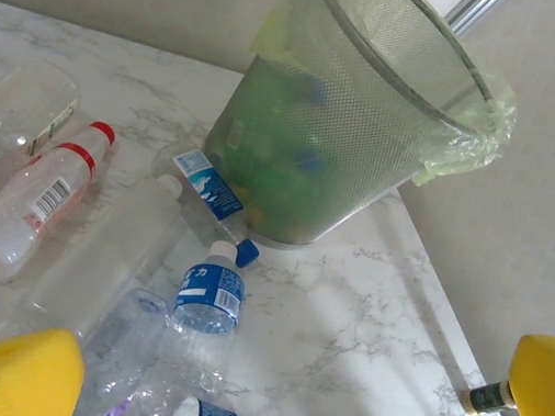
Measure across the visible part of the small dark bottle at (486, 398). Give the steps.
Actual size ≈ 3.7 cm
Edges: (484, 385), (489, 412)
Size in pixels = √((489 − 484)² + (412 − 385)²) = 27 px
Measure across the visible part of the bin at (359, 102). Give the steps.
Actual size ≈ 33.9 cm
Edges: (243, 203), (439, 18)
Size in pixels = √((439 − 243)² + (203 − 18)²) = 270 px
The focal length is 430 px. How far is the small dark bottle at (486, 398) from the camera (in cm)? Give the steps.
Depth = focal length × actual size ÷ size in pixels = 430 × 3.7 ÷ 27 = 58.9 cm
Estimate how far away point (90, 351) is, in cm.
36.7
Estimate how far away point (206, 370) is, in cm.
43.0
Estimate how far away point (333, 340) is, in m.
0.551
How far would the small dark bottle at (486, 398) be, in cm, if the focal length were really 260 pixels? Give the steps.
Depth = focal length × actual size ÷ size in pixels = 260 × 3.7 ÷ 27 = 35.6 cm
